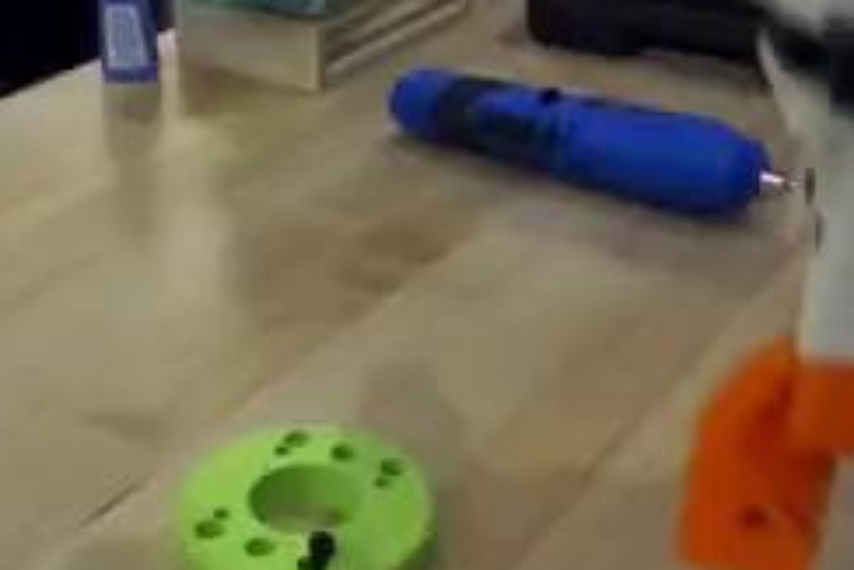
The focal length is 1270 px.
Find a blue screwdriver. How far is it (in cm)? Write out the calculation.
Location: (656, 159)
Opposite edges: (577, 185), (595, 99)
Span in pixels = √((595 - 577)² + (185 - 99)²) = 88 px
Physical span ≈ 4.4 cm
Depth = focal length × physical span / span in pixels = 1270 × 4.4 / 88 = 63.5 cm
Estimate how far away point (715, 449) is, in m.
0.369
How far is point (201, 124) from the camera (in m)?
0.733
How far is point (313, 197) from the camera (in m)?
0.660
